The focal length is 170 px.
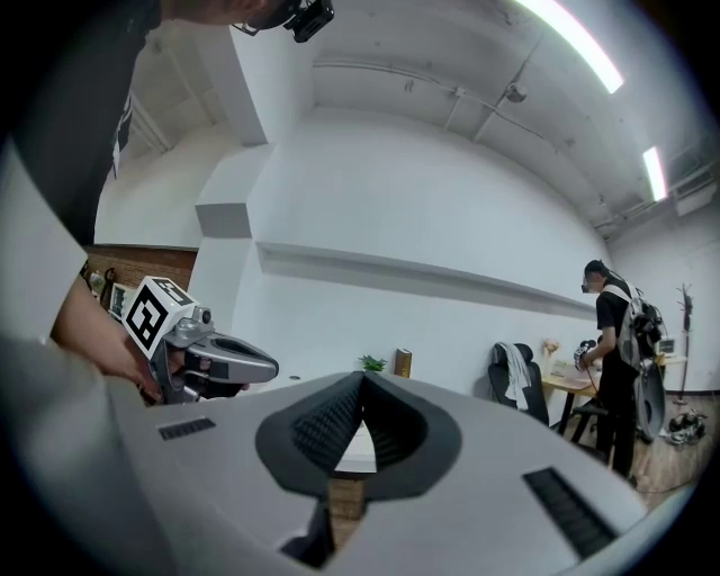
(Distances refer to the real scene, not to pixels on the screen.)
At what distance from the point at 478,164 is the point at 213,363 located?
6.674ft

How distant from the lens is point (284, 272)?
1.036 m

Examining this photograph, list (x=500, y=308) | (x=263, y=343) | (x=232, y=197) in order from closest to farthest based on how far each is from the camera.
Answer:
(x=232, y=197)
(x=263, y=343)
(x=500, y=308)

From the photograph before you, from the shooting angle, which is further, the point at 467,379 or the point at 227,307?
the point at 467,379

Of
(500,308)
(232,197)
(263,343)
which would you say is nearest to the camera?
(232,197)

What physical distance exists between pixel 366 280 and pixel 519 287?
1.175m

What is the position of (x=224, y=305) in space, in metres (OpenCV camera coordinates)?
(-0.763, 0.095, 0.778)

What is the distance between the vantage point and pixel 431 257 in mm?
953

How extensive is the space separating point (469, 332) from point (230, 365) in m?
1.275

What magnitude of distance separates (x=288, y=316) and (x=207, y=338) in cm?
87.2

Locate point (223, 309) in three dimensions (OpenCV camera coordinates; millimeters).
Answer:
(-768, 119, 773)

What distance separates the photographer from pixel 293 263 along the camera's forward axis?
105.0 cm

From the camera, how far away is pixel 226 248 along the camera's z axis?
0.841 metres

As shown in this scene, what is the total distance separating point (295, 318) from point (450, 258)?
1.019 metres

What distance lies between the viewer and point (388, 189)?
3.359ft

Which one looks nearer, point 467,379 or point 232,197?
point 232,197

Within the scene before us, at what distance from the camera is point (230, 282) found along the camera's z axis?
80.4cm

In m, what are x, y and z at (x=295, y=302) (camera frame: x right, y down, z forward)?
(-0.422, 0.086, 1.008)

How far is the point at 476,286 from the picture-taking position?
3.650 ft

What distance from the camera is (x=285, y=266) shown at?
1.044 m

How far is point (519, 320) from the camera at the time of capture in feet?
3.566

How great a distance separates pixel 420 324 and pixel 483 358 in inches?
22.07
